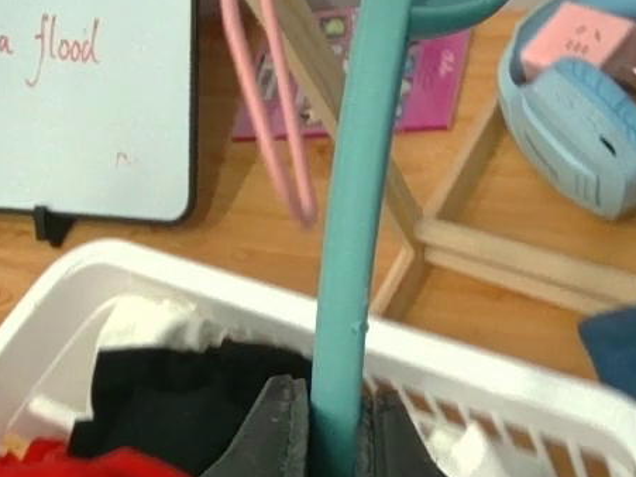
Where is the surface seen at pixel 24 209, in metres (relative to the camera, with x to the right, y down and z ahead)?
(-0.259, -0.025, 0.818)

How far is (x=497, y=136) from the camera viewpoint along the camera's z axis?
0.69m

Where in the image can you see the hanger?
[371, 153]

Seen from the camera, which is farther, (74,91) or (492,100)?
(74,91)

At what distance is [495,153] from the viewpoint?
26.89 inches

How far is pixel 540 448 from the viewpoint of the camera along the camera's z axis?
45.6cm

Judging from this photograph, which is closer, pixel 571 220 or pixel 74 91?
pixel 571 220

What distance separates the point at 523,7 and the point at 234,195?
11.19 inches

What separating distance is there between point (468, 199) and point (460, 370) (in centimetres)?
25.2

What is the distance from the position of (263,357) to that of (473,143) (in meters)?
0.25

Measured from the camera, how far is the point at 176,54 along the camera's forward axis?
0.73 m

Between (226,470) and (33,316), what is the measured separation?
50.2 cm

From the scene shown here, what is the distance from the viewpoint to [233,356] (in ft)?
1.70

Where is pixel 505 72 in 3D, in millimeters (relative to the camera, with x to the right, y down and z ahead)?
(135, -117, 653)

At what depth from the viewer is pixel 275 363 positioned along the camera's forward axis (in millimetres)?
510

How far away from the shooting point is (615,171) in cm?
54.9

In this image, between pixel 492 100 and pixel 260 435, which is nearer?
pixel 260 435

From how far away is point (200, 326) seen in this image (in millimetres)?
553
